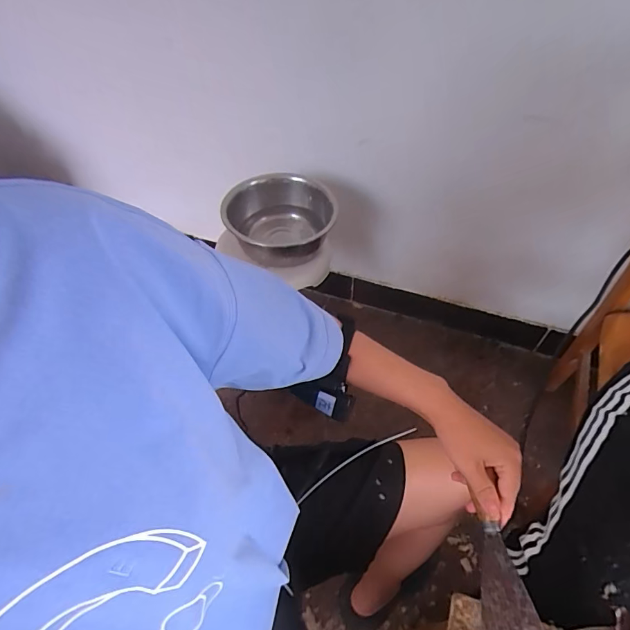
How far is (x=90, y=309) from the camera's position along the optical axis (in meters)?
0.200

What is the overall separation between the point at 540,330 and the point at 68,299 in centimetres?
131.0

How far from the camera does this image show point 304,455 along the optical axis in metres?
0.570

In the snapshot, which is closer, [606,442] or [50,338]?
[50,338]

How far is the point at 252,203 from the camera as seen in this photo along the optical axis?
0.995 metres

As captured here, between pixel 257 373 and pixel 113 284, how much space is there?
0.573ft

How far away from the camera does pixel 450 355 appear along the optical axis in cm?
131.0

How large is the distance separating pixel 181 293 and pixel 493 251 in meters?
1.078

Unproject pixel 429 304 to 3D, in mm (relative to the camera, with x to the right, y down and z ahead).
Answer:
(374, -35, 1348)

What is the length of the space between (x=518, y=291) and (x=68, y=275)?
122.3cm

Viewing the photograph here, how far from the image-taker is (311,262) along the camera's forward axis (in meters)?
0.967

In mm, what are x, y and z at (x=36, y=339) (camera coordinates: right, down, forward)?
(-123, 11, 182)

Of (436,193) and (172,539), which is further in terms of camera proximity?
(436,193)

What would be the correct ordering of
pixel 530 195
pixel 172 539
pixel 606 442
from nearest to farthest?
1. pixel 172 539
2. pixel 606 442
3. pixel 530 195

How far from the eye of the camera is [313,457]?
56.3 cm

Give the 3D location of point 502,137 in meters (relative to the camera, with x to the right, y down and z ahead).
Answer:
(0.397, -0.375, 0.872)

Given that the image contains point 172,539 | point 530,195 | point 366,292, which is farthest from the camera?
point 366,292

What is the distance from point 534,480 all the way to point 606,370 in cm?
44.1

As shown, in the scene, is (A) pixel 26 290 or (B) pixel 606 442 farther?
(B) pixel 606 442

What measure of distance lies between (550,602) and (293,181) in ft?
3.067

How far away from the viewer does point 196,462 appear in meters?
0.245

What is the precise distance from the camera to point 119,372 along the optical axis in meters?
0.211

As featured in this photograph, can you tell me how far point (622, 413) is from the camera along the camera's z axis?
60.4 cm
